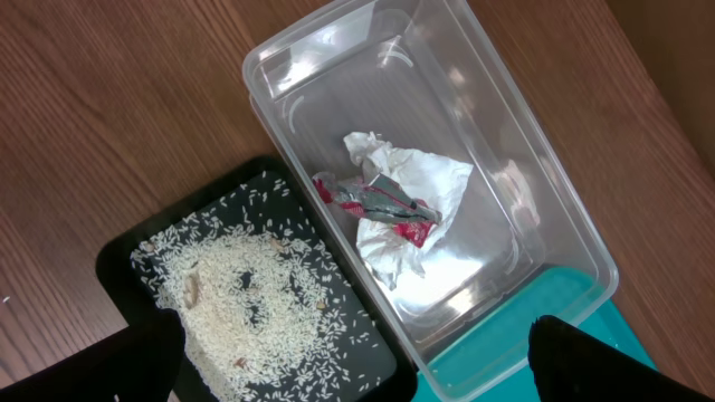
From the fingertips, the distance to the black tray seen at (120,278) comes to 33 cm.
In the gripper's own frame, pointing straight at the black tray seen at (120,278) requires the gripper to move down.
